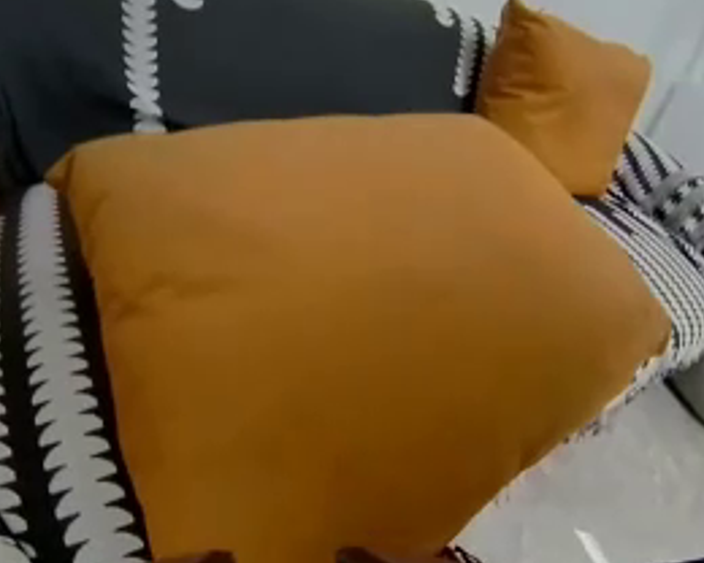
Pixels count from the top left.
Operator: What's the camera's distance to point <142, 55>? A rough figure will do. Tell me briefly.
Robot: The distance from the camera to point <142, 55> is 46cm.
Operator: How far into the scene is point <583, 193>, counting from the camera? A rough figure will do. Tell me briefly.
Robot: Point <583, 193> is at a depth of 91cm.
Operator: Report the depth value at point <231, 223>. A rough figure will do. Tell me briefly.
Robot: From the viewpoint of this photo, point <231, 223> is 23cm away.
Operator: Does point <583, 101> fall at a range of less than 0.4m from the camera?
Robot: No.
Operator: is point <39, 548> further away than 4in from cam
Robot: Yes.
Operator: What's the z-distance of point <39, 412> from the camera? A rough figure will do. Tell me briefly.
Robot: The depth of point <39, 412> is 20cm.
